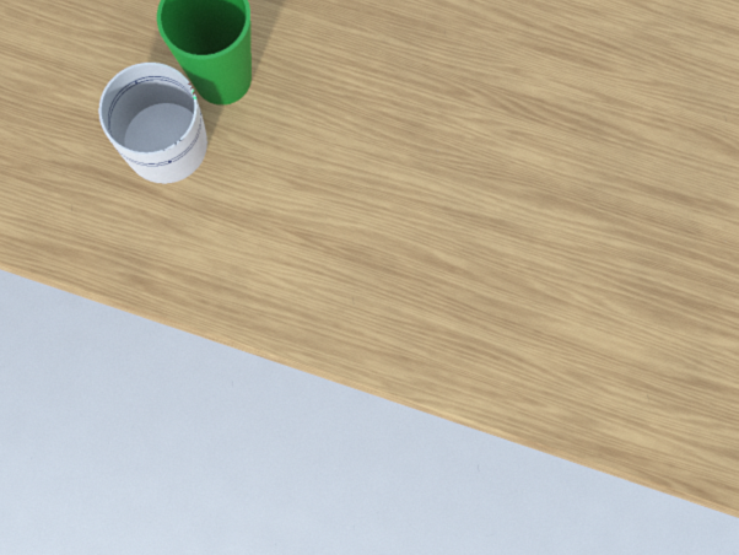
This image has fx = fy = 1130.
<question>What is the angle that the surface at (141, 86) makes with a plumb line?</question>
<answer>2°</answer>
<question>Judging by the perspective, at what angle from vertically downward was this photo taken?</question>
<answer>13°</answer>
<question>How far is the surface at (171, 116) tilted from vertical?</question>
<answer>90°</answer>
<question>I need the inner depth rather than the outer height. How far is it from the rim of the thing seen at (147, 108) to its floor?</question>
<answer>6.9 cm</answer>
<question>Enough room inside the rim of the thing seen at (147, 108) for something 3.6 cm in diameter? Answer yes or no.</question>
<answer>yes</answer>
